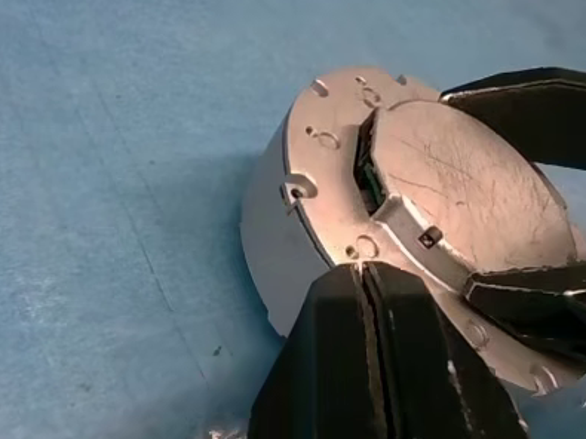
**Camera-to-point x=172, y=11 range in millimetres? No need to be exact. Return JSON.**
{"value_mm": 199}

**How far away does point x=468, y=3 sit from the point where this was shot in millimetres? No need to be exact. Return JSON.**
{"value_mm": 310}

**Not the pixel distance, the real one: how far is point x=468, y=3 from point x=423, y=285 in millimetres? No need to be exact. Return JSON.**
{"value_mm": 267}

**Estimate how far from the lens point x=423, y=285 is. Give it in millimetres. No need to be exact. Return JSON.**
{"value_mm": 87}

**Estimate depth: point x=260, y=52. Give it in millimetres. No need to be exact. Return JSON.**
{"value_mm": 206}

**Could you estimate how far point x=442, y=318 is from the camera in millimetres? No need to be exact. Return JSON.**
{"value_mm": 78}

